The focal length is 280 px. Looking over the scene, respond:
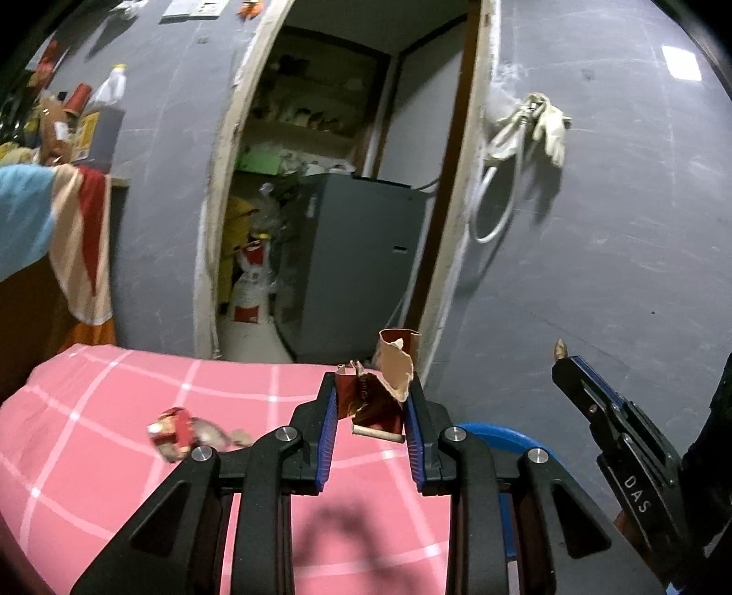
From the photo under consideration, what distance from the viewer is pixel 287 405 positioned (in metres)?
0.293

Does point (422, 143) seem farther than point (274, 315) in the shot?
No

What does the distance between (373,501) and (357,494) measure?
0.014 meters

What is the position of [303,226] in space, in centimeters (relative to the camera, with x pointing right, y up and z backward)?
(-27.9, 35.2, -115.3)

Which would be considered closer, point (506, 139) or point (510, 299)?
point (506, 139)

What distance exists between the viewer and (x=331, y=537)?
15.1 cm

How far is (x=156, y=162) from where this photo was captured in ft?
1.413

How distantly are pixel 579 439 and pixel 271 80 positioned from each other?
93.95 inches

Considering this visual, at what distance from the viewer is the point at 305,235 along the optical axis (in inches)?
44.33

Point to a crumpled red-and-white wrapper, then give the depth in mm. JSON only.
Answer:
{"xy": [176, 432], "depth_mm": 185}

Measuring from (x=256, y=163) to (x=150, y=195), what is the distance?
119.9 centimetres

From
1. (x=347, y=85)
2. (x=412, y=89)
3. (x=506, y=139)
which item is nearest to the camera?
(x=506, y=139)

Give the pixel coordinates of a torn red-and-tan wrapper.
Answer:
(379, 393)

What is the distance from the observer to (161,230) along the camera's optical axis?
1.637 feet

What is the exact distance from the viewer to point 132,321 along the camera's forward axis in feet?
1.724

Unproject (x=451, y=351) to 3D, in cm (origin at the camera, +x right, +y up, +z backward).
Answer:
(31.5, -16.2, -101.1)

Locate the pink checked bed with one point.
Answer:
[114,402]

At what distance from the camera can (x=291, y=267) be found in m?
1.282

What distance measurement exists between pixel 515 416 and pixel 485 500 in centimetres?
85.6

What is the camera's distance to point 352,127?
170.7 centimetres
